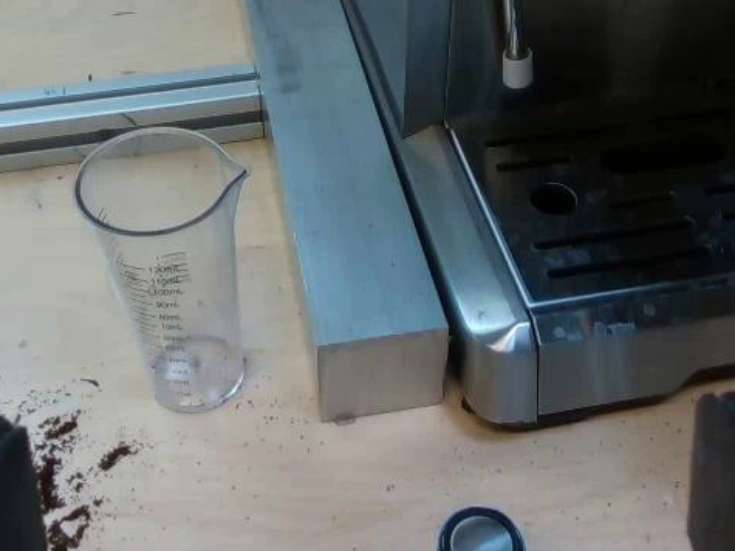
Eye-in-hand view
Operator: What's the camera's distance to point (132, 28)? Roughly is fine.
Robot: 57 cm
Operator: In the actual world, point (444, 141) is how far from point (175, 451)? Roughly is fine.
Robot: 18 cm
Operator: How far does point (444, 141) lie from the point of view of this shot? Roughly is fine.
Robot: 42 cm
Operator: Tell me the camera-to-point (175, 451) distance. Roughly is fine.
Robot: 38 cm
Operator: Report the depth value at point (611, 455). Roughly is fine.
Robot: 38 cm
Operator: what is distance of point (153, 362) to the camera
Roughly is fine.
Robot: 37 cm
